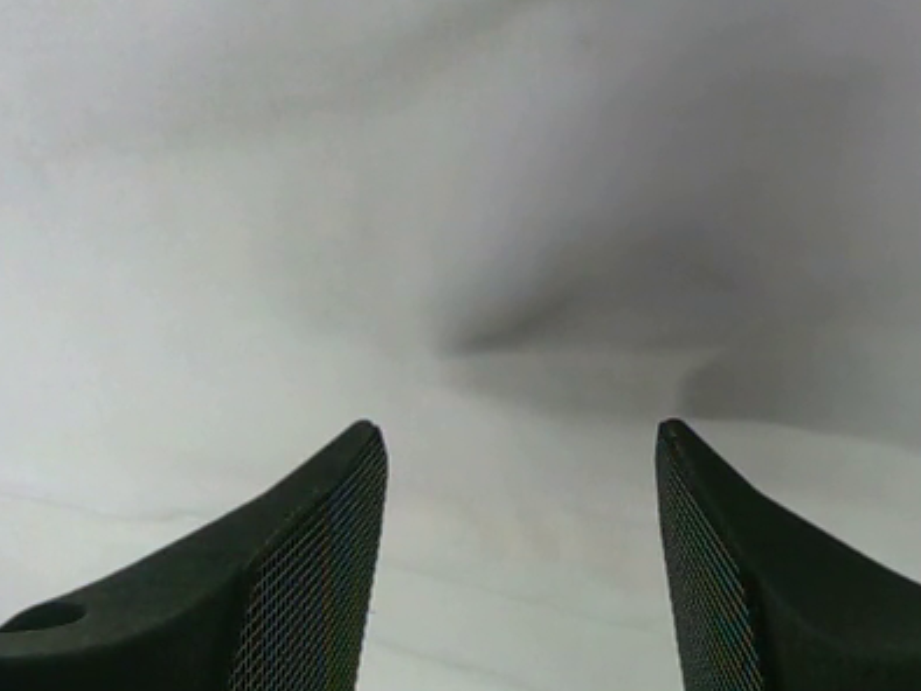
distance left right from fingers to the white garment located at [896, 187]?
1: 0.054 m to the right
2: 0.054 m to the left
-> 1
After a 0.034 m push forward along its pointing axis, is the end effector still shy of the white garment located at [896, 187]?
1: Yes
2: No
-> 2
